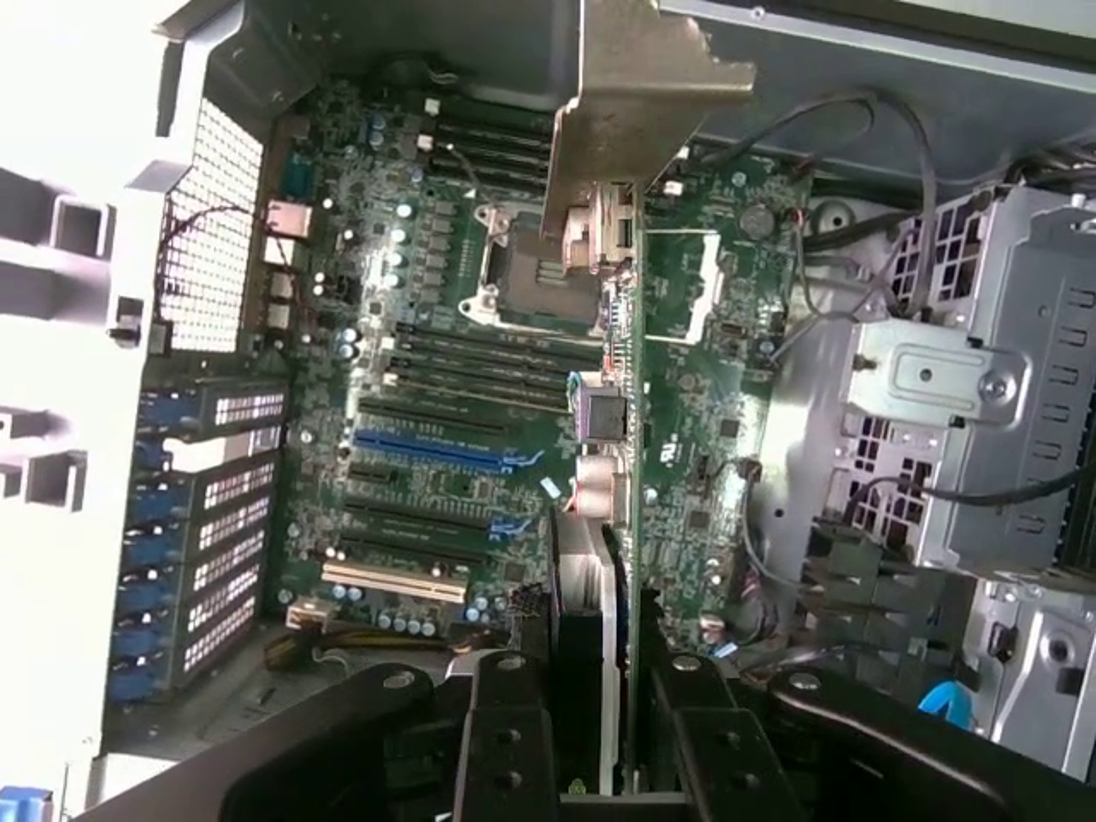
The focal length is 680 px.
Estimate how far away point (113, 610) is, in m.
0.263
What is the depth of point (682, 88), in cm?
9.3
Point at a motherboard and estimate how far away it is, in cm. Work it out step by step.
Position in the image: (451, 350)
Endpoints: (278, 342), (764, 422)
Apparent span = sqrt((764 - 278)**2 + (422 - 342)**2) = 493 px
True span ~ 29.5 cm
Distance = focal length * true span / apparent span = 680 * 29.5 / 493 = 40.7 cm
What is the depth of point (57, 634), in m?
0.432
